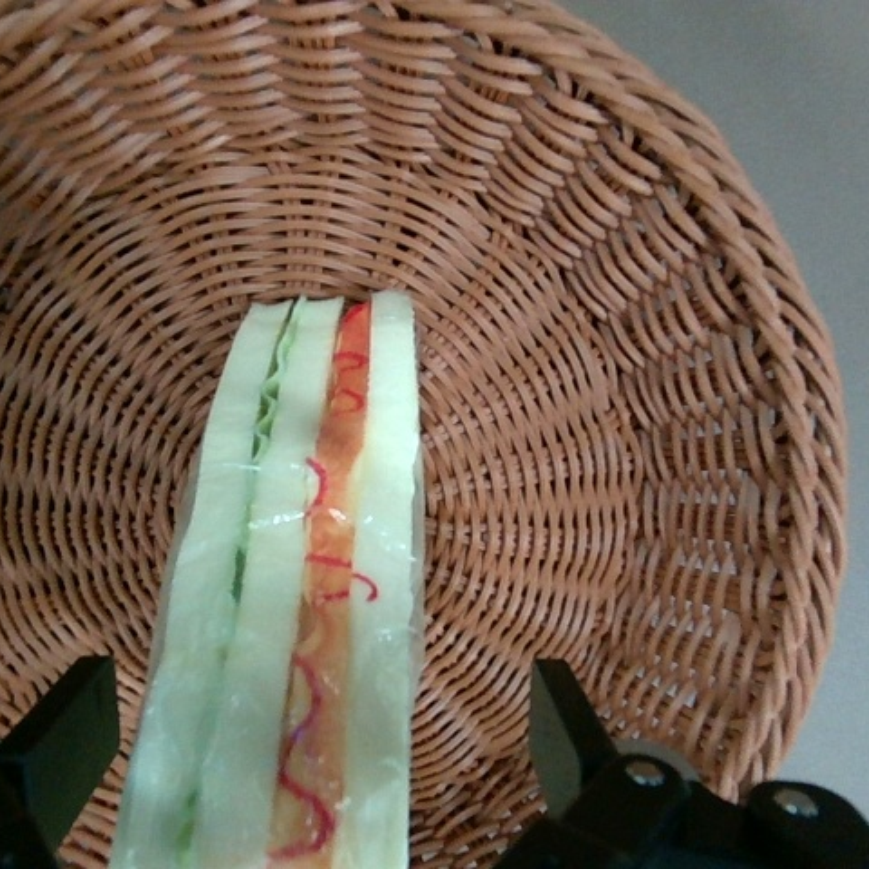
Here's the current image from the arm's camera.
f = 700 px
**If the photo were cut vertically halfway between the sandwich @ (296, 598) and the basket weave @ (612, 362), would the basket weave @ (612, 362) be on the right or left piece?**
right

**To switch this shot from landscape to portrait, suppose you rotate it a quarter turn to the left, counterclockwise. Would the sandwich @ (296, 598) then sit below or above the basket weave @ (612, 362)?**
below

